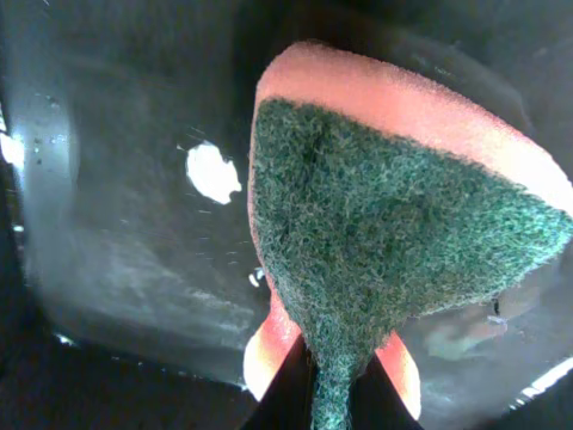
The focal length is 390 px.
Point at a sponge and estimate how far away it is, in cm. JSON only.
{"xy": [416, 204], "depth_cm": 6.3}
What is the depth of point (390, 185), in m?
0.062
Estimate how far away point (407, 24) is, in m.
0.069
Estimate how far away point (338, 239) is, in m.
0.066
